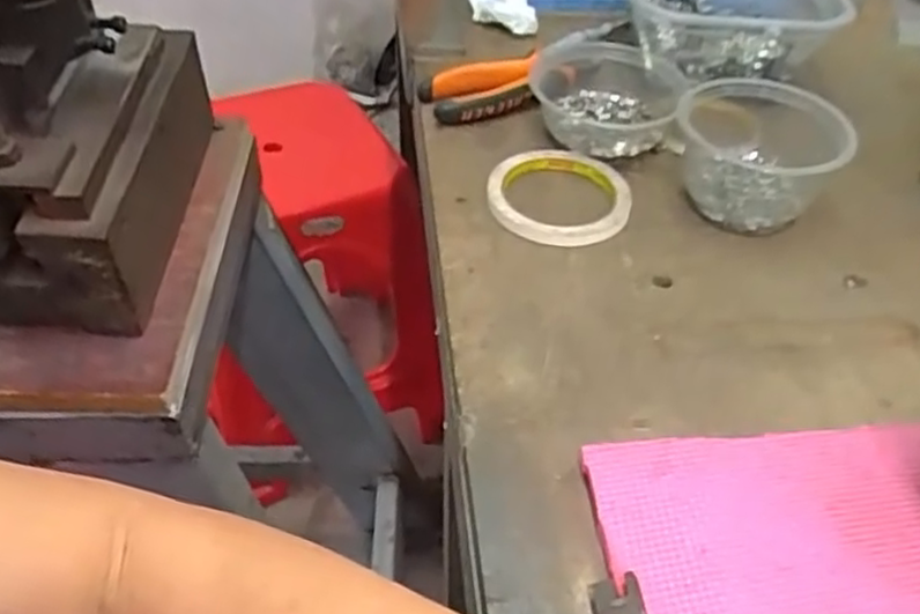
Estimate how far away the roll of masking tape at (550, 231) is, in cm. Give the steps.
Opposite edges: (486, 184), (630, 213)
Physical span ≈ 10.1 cm
Apparent span = sqrt((630 - 486)^2 + (213 - 184)^2) = 147 px
Focal length ≈ 820 px
Distance = focal length * physical span / apparent span = 820 * 10.1 / 147 = 56.3 cm
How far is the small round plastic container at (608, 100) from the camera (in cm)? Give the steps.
Opposite edges: (529, 84), (687, 84)
Physical span ≈ 12.0 cm
Apparent span = 687 - 529 = 158 px
Distance = focal length * physical span / apparent span = 820 * 12.0 / 158 = 62.3 cm
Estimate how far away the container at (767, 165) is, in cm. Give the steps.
Opposite edges: (682, 153), (855, 153)
Physical span ≈ 11.9 cm
Apparent span = 855 - 682 = 173 px
Distance = focal length * physical span / apparent span = 820 * 11.9 / 173 = 56.4 cm
